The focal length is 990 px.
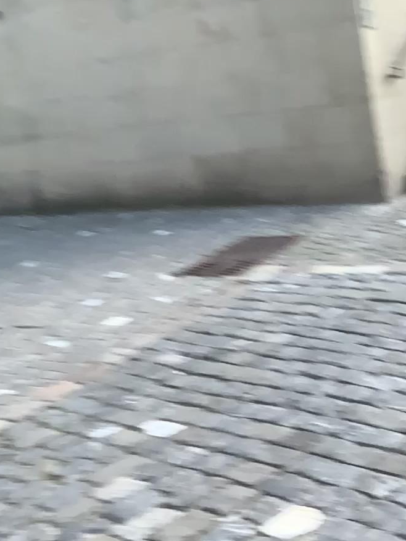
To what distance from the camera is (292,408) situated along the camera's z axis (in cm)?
360

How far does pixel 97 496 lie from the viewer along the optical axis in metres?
3.15

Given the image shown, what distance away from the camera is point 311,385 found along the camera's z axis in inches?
149

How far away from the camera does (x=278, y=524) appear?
275 cm

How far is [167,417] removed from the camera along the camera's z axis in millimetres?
3740
